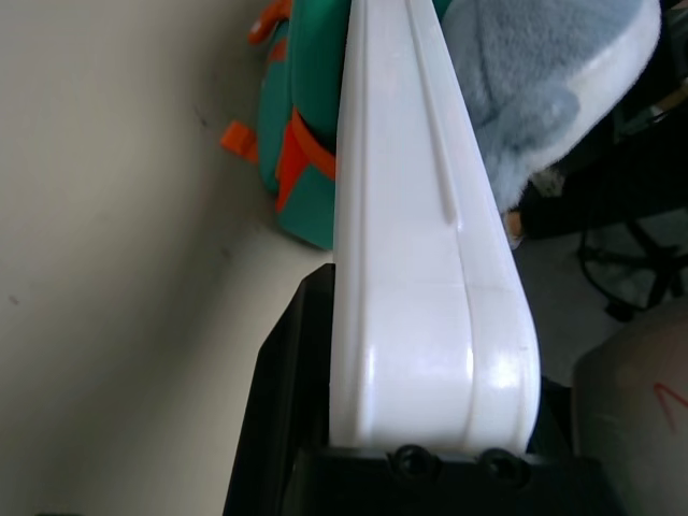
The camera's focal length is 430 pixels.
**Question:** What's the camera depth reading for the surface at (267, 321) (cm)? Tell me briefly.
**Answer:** I'd estimate 27.8 cm.

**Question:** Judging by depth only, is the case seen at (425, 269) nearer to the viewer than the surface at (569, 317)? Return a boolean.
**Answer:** true

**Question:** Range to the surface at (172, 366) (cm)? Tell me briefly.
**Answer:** Roughly 25.2 cm from the viewpoint.

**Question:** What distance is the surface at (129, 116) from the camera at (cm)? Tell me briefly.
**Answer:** Estimated at 30.1 cm.

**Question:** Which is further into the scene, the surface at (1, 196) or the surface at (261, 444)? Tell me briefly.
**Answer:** Farther: the surface at (1, 196)

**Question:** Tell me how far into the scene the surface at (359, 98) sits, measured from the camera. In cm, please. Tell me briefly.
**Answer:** It's 10.8 cm away.

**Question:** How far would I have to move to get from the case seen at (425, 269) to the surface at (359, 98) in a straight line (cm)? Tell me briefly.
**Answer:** approx 5.3 cm

